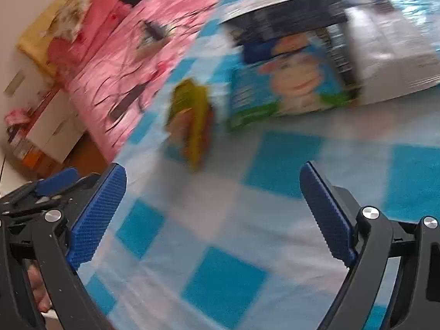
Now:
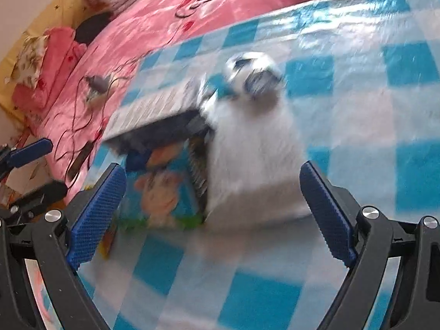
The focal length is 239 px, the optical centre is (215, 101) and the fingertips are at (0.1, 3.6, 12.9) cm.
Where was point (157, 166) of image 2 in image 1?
[288, 51]
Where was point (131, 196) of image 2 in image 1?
[253, 82]
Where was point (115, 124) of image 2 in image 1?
[241, 7]
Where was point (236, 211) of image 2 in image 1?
[390, 79]
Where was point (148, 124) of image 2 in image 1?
[289, 2]
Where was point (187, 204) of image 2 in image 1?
[329, 82]
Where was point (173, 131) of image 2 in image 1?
[312, 13]
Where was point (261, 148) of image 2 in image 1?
[396, 33]
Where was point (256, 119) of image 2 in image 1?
[384, 15]
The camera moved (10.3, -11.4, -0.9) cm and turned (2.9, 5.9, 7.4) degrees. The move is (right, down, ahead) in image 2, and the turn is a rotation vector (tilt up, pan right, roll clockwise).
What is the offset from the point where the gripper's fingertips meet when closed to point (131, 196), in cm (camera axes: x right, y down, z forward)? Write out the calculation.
Match in image 1: (253, 82)
Lens distortion: too large to triangulate
Depth ≈ 23.6 cm
Right of the camera ≈ -9.3 cm
Down from the camera ≈ 10.5 cm
From the fingertips = (right, down, depth) - fingertips = (-9.3, 10.5, 23.6) - (0.1, 3.6, 12.9) = (-9.4, 6.9, 10.7) cm
Between the fingers? no
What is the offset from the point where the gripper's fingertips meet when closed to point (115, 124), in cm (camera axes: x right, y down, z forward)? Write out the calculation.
Match in image 1: (241, 7)
Lens distortion: small
Without the rotation = (241, 7) rotated by (-2.9, -5.9, -7.4) degrees = (205, 20)
Disparity in y = 20 - 124 = -104 px
Pixels from centre = 20 - 101 = -81 px
Depth = (focal length * move down - pixels from centre * move ahead) / disparity = (239 * (-11.4) - (-81) * (-0.9)) / (-104) = (-2724.6 - 72.9) / (-104) = -2797.5 / (-104) = 26.9 cm
Right of the camera ≈ -12.0 cm
Down from the camera ≈ 2.8 cm
From the fingertips = (right, down, depth) - fingertips = (-12.0, 2.8, 26.9) - (0.1, 3.6, 12.9) = (-12.1, -0.8, 14.0) cm
Between the fingers? no
